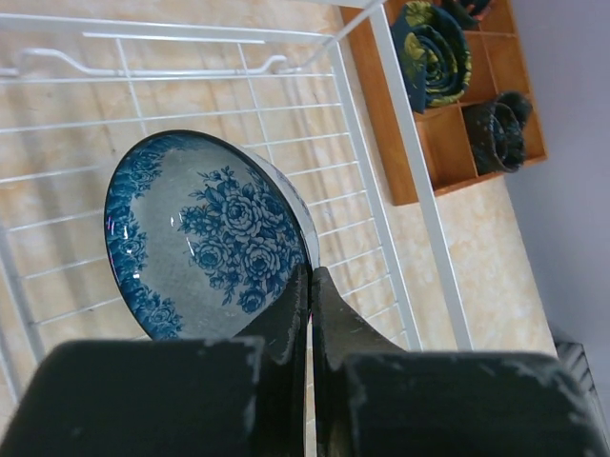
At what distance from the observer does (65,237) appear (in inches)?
9.63

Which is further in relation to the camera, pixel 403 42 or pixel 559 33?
pixel 559 33

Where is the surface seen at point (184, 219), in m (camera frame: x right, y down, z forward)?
(-0.065, -0.005, 0.191)

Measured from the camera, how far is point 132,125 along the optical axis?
0.899ft

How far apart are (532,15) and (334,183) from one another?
38.2 cm

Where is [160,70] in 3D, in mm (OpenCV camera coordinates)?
(-117, -124, 289)

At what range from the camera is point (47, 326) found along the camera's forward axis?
0.235m

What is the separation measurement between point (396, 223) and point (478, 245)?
0.488 feet

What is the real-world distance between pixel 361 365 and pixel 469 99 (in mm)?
467

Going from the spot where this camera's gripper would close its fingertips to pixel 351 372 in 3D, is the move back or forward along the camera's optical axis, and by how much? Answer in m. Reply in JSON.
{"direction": "back", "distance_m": 0.116}

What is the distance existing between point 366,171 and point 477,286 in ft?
0.818

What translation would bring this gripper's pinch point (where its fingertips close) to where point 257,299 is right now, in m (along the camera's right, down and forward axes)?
(-0.027, 0.016, 0.039)

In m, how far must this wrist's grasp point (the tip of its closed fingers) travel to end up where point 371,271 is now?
0.241

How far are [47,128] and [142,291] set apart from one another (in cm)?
14.2

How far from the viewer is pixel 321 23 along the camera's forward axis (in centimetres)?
38.1

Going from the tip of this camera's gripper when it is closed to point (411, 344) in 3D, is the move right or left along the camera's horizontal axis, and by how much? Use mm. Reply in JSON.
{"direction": "right", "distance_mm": 101}

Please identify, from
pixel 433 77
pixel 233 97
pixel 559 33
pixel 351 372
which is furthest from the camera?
pixel 559 33

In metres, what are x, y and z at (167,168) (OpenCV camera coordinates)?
(-0.068, -0.029, 0.177)

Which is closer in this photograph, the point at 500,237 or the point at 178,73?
the point at 178,73

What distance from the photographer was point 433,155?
44.6 centimetres

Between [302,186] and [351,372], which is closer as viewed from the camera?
[351,372]

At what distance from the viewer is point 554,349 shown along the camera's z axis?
555mm

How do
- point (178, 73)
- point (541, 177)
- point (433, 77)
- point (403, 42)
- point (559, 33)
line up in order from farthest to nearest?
point (541, 177)
point (559, 33)
point (433, 77)
point (403, 42)
point (178, 73)

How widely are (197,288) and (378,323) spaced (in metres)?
0.233

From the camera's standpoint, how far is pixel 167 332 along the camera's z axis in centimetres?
19.3

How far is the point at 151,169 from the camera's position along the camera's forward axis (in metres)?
0.178

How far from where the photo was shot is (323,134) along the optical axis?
0.367 meters
